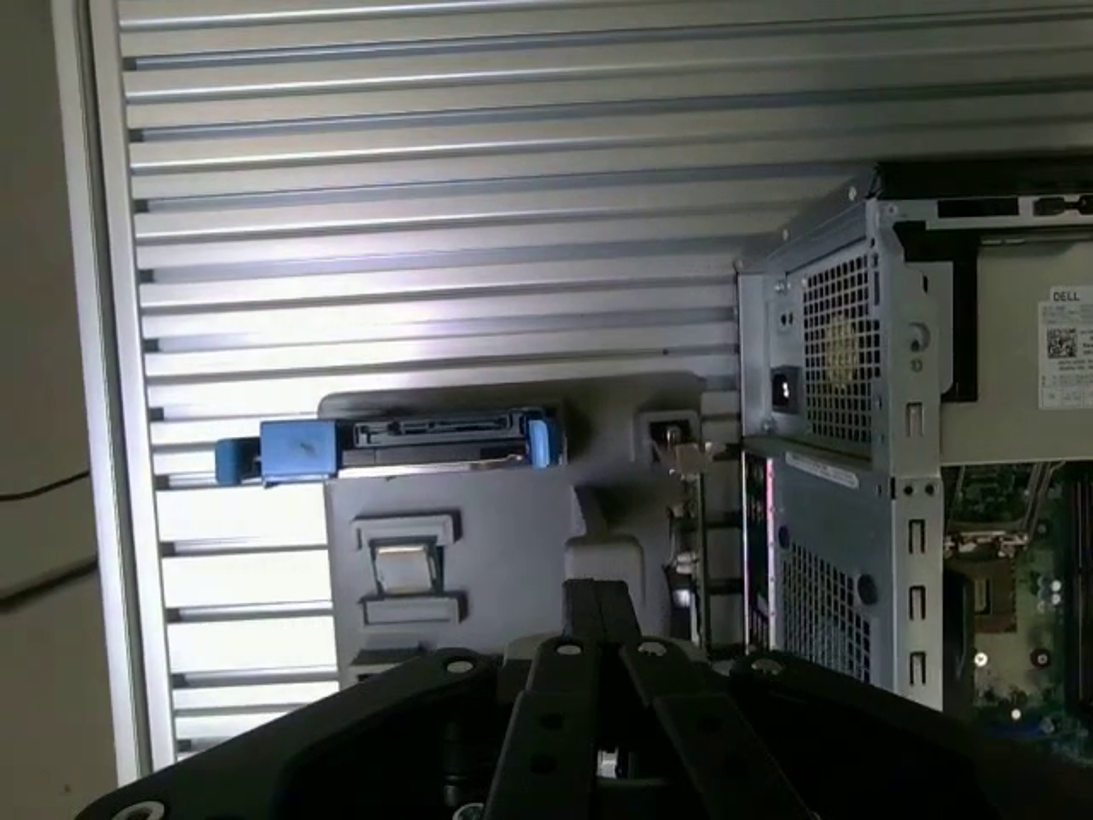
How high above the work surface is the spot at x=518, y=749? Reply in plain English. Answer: Relative to the work surface, the height of the spot at x=518, y=749 is 0.303 m.
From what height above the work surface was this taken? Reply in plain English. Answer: The camera is 0.385 m above the work surface.
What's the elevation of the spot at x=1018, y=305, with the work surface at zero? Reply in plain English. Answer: Relative to the work surface, the height of the spot at x=1018, y=305 is 0.153 m.
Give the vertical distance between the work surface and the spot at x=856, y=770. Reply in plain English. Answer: Relative to the work surface, the height of the spot at x=856, y=770 is 0.286 m.
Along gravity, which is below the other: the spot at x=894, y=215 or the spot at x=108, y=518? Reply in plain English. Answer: The one that's lower is the spot at x=108, y=518.
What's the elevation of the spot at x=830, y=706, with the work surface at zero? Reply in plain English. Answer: The spot at x=830, y=706 is 0.283 m above the work surface.
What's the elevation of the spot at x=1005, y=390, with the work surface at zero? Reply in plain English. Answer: The spot at x=1005, y=390 is 0.153 m above the work surface.
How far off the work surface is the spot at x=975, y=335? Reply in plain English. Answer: Relative to the work surface, the height of the spot at x=975, y=335 is 0.166 m.
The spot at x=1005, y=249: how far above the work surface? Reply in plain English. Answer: Relative to the work surface, the height of the spot at x=1005, y=249 is 0.153 m.
